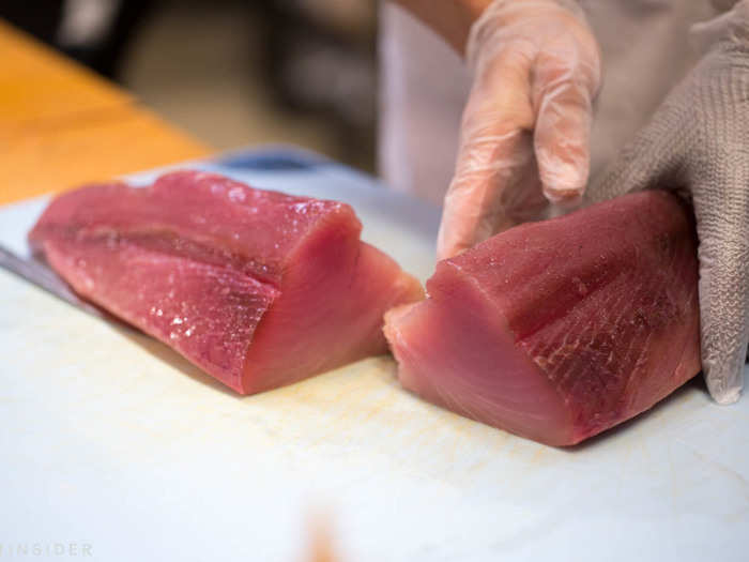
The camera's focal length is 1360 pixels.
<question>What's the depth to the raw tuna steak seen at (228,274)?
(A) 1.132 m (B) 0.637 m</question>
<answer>(B)</answer>
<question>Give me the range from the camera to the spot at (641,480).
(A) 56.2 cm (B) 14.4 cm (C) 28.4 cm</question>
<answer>(A)</answer>
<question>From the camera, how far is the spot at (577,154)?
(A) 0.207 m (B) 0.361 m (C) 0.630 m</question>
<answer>(C)</answer>
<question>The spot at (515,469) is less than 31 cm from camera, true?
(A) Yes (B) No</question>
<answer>(B)</answer>
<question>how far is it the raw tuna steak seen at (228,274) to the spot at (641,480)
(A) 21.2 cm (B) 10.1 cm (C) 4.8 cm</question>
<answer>(A)</answer>
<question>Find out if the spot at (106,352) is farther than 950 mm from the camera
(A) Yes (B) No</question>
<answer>(B)</answer>
